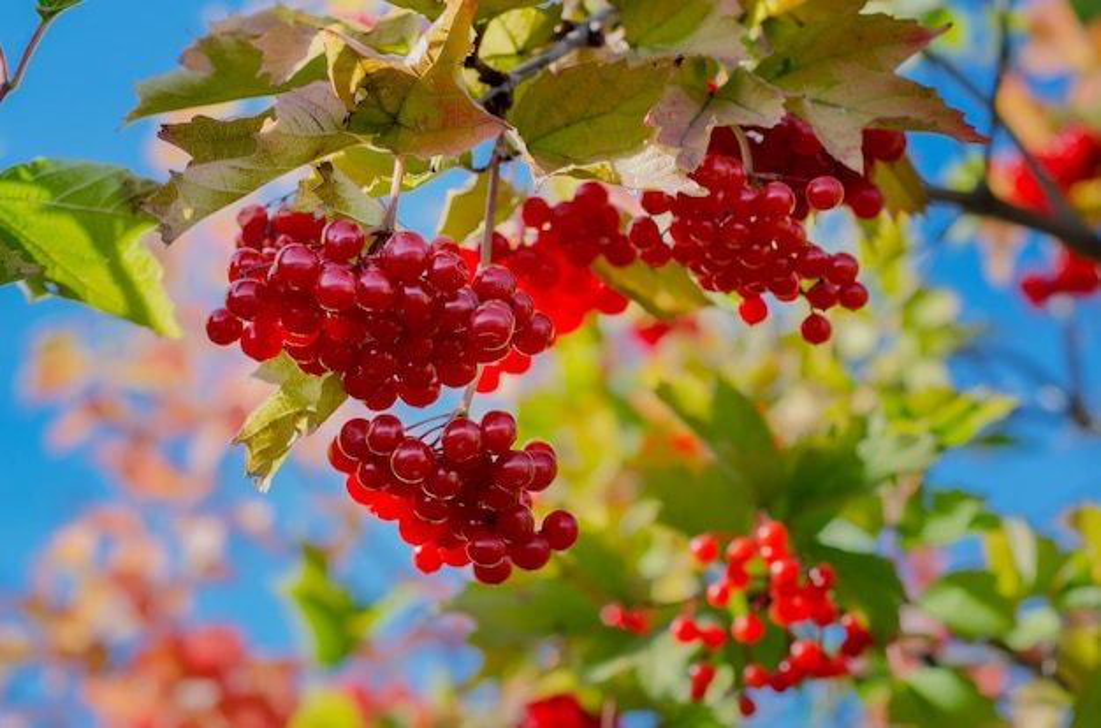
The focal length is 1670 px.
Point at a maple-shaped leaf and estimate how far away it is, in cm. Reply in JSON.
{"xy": [859, 81], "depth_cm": 33.5}
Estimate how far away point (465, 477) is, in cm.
29.6
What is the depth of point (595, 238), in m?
0.36
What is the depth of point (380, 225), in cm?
29.9
